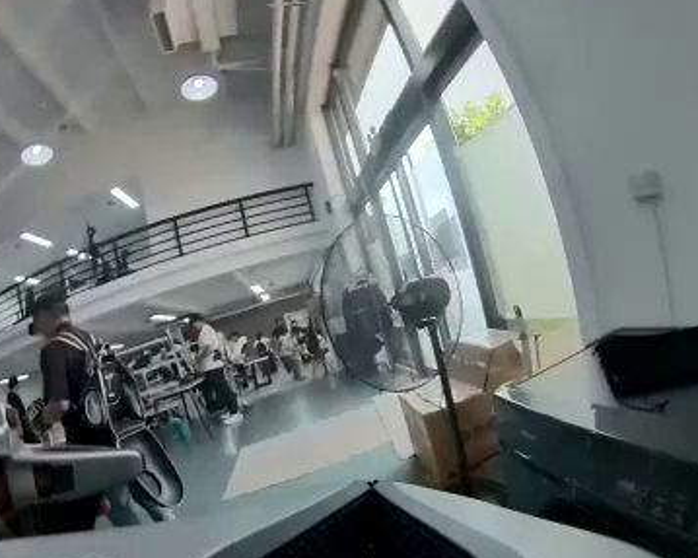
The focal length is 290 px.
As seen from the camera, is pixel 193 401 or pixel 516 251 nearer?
pixel 516 251

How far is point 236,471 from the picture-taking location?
210.0 centimetres

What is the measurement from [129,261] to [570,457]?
6241mm

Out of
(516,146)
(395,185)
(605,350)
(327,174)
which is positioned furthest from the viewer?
(327,174)

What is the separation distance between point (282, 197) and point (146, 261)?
2.706 metres

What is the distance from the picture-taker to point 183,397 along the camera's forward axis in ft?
13.226

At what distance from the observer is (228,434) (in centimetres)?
315.6

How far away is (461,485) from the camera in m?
1.189

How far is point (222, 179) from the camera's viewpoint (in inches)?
202.22

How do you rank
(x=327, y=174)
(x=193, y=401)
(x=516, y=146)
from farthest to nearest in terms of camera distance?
(x=327, y=174)
(x=193, y=401)
(x=516, y=146)

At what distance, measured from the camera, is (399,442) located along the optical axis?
6.282 ft

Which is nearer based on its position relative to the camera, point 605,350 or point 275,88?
point 605,350

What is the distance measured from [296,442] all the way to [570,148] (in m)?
2.835

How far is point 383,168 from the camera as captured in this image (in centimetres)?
313.2

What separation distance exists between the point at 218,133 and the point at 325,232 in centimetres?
271.7

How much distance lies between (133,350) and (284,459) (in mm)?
4057

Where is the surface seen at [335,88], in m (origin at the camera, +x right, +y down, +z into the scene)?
(-0.233, -2.812, 4.118)

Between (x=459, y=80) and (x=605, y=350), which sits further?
(x=459, y=80)

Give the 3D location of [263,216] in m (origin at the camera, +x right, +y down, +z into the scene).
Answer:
(-1.544, -1.147, 5.350)

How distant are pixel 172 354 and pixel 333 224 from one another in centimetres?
338.2

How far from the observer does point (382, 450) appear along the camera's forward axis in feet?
6.156

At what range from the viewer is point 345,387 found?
391.3cm

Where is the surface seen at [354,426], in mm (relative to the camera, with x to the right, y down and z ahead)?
(38, 1338, 2444)
